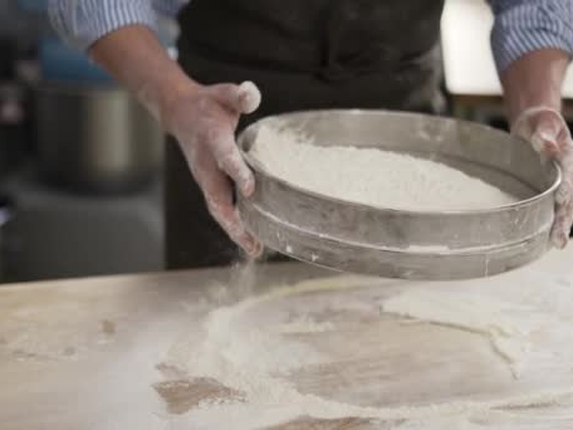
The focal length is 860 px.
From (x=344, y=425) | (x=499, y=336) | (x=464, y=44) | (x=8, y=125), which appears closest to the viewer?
(x=344, y=425)

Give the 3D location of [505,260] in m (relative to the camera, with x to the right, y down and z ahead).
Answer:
(0.24, 0.05, 0.94)

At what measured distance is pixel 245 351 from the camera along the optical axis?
1072 millimetres

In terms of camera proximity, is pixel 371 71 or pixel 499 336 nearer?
pixel 499 336

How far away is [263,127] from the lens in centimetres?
110

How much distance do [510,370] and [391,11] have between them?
25.0 inches

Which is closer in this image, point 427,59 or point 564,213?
point 564,213

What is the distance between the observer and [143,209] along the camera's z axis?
295 cm

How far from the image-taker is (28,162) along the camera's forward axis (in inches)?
131

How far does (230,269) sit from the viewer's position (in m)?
1.29

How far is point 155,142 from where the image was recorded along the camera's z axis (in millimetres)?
2992

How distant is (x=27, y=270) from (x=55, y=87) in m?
0.65

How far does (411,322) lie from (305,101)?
452 mm

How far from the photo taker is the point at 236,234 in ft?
3.36

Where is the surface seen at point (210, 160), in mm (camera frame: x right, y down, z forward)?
(-91, -65, 1028)

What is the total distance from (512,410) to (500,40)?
68 centimetres

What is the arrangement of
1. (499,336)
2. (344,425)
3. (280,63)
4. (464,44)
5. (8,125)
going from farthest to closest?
(8,125) → (464,44) → (280,63) → (499,336) → (344,425)

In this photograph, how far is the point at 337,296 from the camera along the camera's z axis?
4.05 feet

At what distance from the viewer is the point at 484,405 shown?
978 millimetres

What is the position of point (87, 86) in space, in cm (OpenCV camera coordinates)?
(-66, -43, 285)

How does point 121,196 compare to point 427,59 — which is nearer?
point 427,59

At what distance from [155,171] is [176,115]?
198cm

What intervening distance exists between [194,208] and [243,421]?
2.15 ft
